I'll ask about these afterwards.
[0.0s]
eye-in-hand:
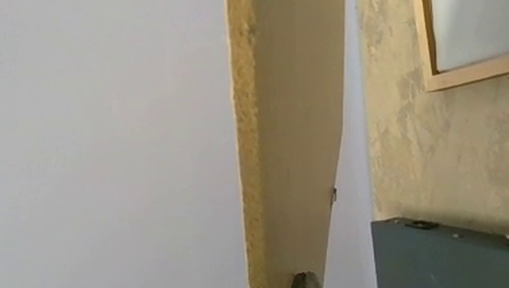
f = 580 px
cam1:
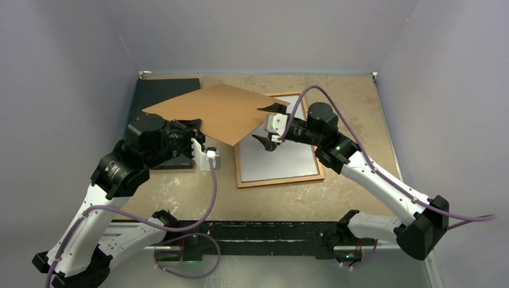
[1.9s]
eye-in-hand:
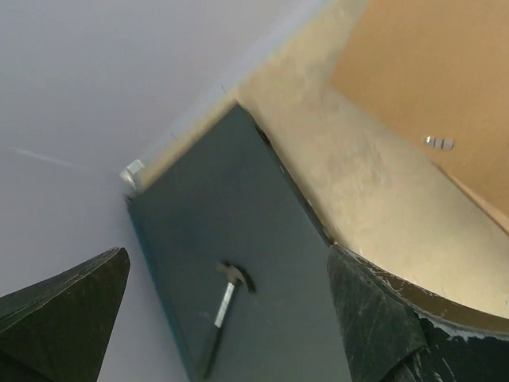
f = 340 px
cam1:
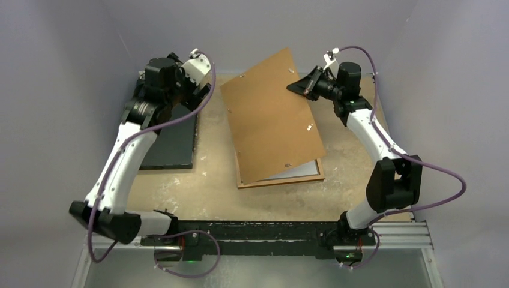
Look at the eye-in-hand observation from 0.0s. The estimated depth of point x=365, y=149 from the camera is 76.3 cm.
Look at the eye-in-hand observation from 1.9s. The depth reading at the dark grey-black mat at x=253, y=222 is 48.8 cm.
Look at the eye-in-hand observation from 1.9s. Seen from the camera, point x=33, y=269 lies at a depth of 44.9 cm.
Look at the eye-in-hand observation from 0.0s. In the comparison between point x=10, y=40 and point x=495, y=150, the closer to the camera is point x=495, y=150.
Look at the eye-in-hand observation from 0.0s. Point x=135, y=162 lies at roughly 68.2 cm from the camera.
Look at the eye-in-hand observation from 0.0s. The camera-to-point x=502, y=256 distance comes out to 48.9 cm.
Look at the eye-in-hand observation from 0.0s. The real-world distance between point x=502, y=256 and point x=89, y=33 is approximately 48.4 cm.
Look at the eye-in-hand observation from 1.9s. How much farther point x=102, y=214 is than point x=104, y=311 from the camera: 49.3 cm.
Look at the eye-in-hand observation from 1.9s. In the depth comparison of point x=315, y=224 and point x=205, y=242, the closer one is point x=315, y=224.
